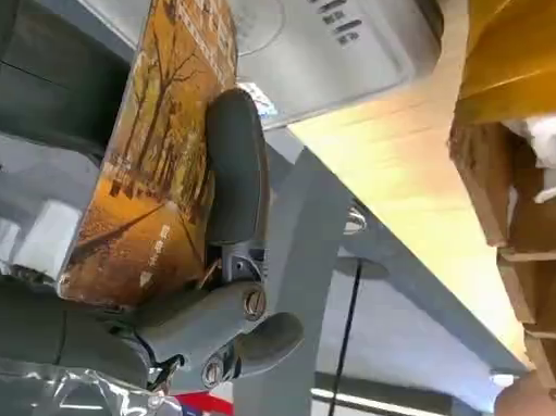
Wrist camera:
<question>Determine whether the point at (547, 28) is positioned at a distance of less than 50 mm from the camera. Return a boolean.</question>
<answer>false</answer>
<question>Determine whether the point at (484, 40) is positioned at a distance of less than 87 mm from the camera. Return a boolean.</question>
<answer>false</answer>
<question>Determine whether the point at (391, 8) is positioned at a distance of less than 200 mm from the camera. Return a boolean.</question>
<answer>true</answer>
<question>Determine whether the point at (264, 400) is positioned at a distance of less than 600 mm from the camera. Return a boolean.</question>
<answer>false</answer>
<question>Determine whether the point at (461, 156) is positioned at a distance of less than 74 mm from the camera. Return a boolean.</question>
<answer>false</answer>
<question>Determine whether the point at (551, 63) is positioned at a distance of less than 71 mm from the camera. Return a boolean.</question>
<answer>false</answer>
